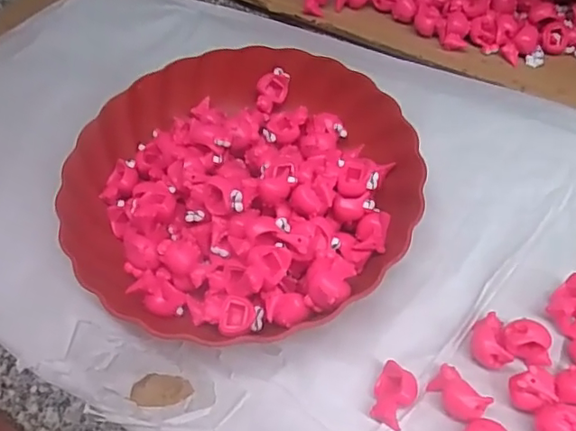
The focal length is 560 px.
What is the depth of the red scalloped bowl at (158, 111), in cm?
39.1
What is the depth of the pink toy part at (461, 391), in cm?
32.0
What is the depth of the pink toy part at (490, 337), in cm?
33.5
